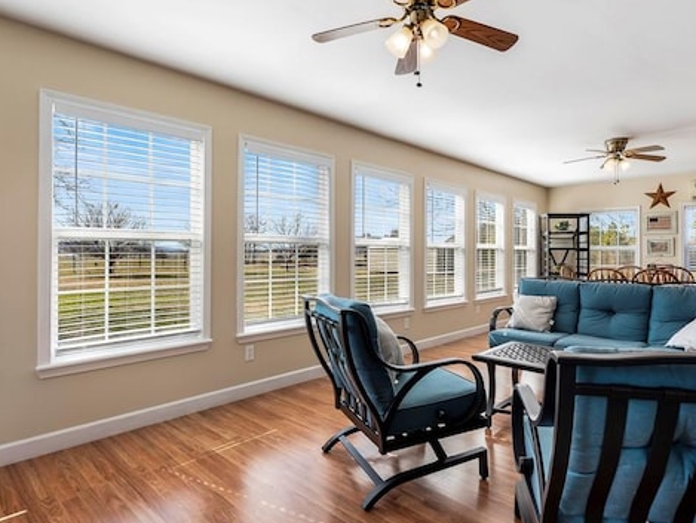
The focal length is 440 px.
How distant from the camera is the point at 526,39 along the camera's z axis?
8.91ft

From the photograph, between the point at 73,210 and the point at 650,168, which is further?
the point at 650,168

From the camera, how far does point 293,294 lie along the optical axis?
4.22 meters

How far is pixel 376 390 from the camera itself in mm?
2183

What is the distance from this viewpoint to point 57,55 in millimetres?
2867

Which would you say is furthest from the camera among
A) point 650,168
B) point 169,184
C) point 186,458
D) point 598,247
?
point 598,247

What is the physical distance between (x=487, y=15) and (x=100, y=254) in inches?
115

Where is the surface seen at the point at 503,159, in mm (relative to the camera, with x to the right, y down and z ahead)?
(2259, -1471, 6124)

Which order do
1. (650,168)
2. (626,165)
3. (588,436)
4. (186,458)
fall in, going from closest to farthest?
1. (588,436)
2. (186,458)
3. (626,165)
4. (650,168)

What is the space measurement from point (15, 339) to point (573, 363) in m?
3.03

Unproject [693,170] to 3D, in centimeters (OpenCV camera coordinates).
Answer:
(554, -146, 657)

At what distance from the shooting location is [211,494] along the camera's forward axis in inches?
92.7

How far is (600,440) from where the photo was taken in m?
1.24

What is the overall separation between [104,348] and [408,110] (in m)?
3.22

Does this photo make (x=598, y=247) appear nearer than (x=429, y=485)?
No

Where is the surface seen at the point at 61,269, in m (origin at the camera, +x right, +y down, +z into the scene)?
(-1.84, 0.05, 2.95)

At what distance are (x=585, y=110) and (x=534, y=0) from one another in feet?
6.99

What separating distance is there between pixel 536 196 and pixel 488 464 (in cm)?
675

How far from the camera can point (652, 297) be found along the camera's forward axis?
359cm

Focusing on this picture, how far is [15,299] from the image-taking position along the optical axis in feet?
8.98

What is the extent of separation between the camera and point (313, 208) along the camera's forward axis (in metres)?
4.36

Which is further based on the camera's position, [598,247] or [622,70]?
[598,247]

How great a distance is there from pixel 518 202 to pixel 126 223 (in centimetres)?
640
